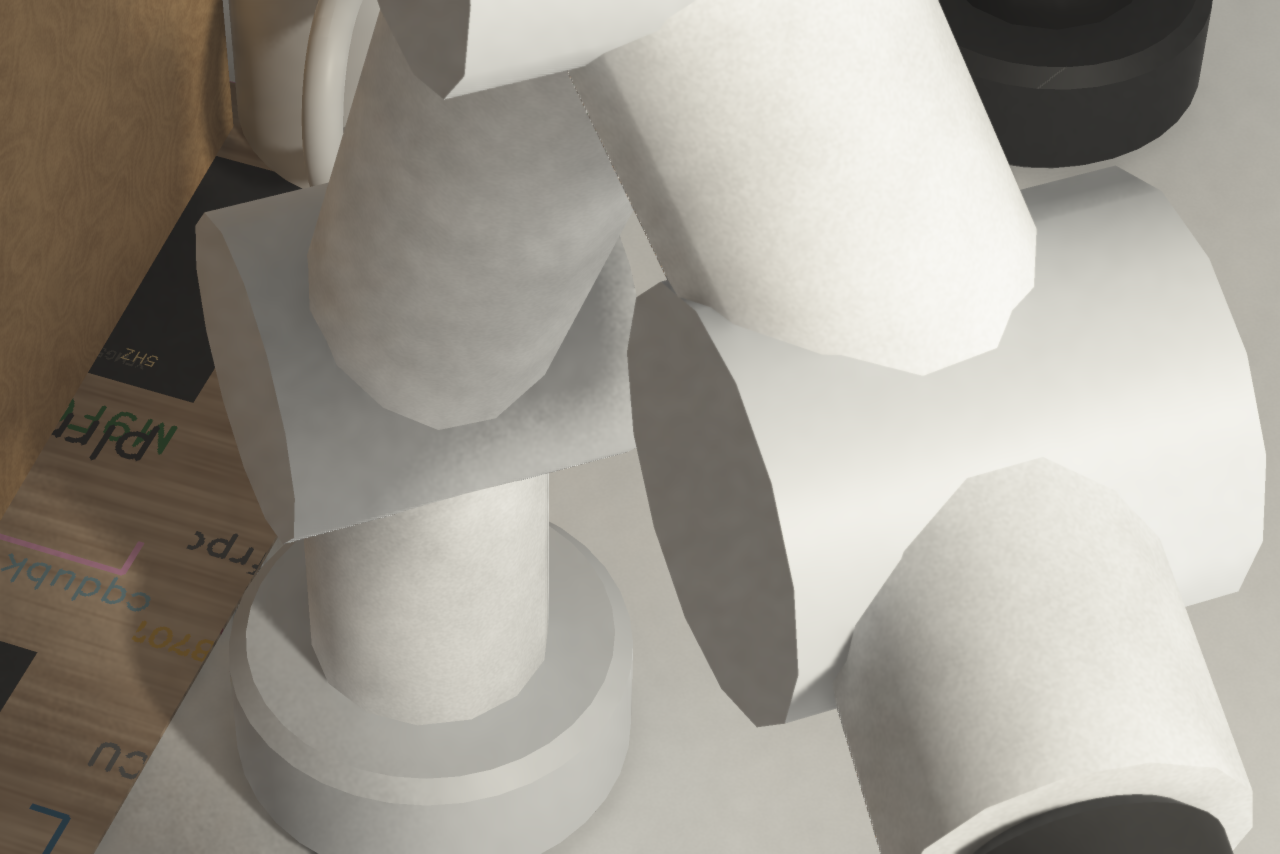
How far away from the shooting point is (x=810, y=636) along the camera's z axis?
1.641 feet

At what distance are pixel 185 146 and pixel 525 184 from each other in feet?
1.196

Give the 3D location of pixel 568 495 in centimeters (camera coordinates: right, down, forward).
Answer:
(-1.7, 1.6, 86.1)

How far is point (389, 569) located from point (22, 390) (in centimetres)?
15.0

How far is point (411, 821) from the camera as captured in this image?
2.504 feet

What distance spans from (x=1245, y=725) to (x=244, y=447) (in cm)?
24.3

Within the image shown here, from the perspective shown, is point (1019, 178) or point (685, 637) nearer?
point (685, 637)

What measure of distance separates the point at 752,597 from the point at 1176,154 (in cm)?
46.0

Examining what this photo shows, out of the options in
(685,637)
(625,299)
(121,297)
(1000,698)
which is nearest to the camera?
(1000,698)

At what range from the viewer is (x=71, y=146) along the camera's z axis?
83.8 centimetres

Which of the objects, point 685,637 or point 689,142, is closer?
point 689,142

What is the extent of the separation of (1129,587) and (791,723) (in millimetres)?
324

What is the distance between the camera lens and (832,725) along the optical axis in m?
0.815

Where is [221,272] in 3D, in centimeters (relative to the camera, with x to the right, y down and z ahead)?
(-8.2, -3.0, 70.2)

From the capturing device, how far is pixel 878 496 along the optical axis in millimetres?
497

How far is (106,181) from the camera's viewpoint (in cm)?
86.5

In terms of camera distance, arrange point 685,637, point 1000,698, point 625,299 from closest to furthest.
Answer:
point 1000,698, point 625,299, point 685,637

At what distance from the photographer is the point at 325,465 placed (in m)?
0.686

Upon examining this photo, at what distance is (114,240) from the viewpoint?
2.888 feet

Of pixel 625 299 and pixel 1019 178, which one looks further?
pixel 1019 178

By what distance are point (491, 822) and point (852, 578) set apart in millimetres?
284

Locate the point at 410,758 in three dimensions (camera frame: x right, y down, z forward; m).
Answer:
(-0.049, 0.070, 0.762)

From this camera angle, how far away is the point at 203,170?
0.932 meters
